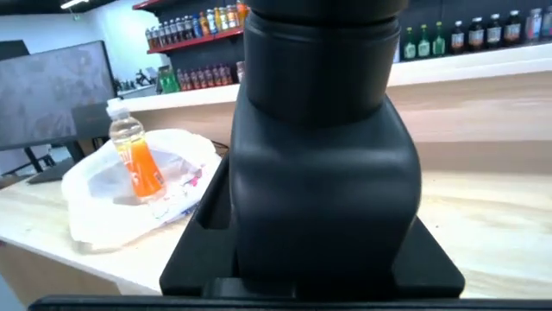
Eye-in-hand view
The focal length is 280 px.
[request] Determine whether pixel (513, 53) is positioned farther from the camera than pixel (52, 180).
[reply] No
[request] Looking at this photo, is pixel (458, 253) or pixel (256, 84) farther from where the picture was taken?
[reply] Pixel (458, 253)
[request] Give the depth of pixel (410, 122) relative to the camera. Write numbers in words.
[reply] Sixty-one centimetres
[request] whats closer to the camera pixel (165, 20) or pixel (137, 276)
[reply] Pixel (137, 276)
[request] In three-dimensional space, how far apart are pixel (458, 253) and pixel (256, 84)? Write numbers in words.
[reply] Forty centimetres
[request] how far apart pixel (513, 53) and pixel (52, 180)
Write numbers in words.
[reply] One hundred twenty-one centimetres
